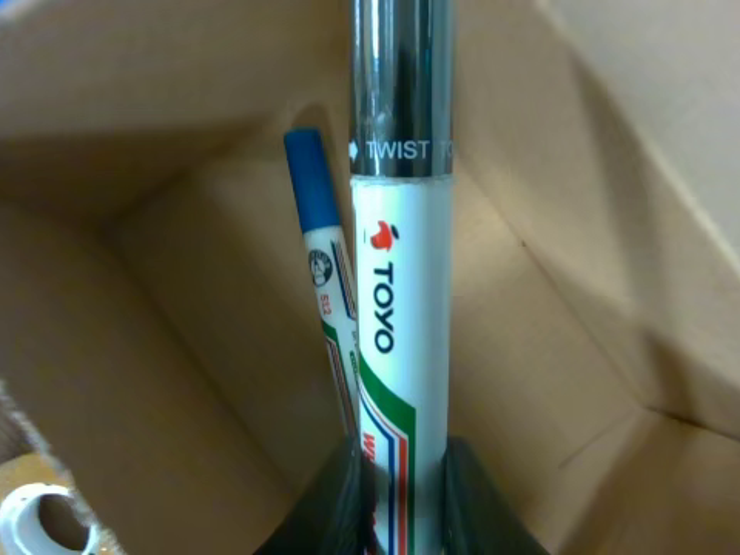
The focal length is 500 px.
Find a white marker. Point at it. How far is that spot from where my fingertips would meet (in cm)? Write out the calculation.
Where the fingertips would meet: at (404, 459), depth ~ 9.5 cm
White marker: at (401, 30), depth ~ 6.7 cm
Ahead = object depth - fingertip depth = 6.7 - 9.5 = -2.8 cm
Right of the fingertips ~ 0.0 cm
Down from the fingertips ~ -6.8 cm
Straight-line distance = sqrt(ahead**2 + right**2 + down**2) = sqrt((-2.8)**2 + 0.0**2 + (-6.8)**2) = 7.4 cm
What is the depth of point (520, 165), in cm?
16.2
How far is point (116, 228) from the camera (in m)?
0.19
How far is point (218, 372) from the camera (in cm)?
19.4
